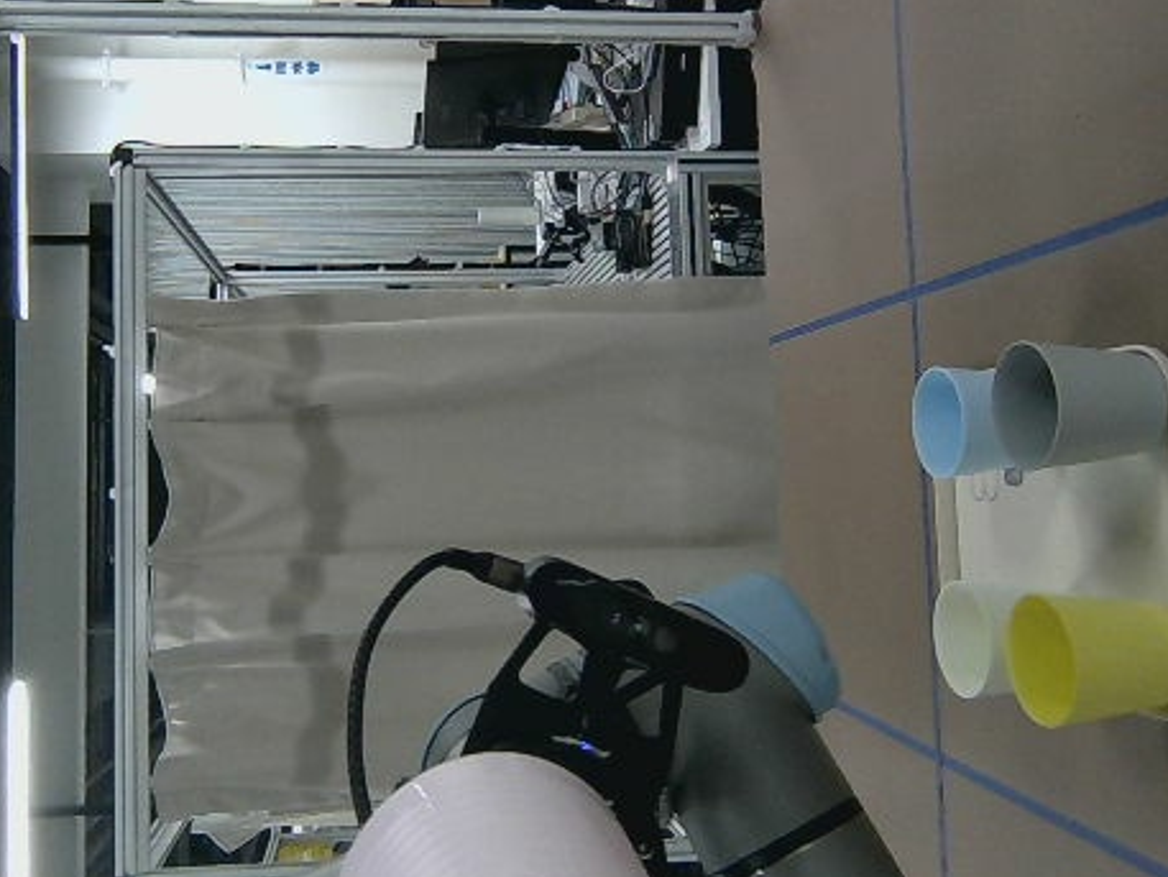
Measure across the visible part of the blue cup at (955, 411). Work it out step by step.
True size ≈ 7.0 cm
Edge pixels: (949, 368), (966, 474)
Apparent size = √((966 − 949)² + (474 − 368)²) = 107 px
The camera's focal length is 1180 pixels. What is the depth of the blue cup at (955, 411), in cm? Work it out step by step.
Distance = focal length × true size ÷ apparent size = 1180 × 7.0 ÷ 107 = 77.2 cm
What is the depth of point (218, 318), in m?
1.935
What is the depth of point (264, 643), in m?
1.886
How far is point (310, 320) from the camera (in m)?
1.947
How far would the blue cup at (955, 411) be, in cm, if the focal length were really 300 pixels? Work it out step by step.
Distance = focal length × true size ÷ apparent size = 300 × 7.0 ÷ 107 = 19.6 cm
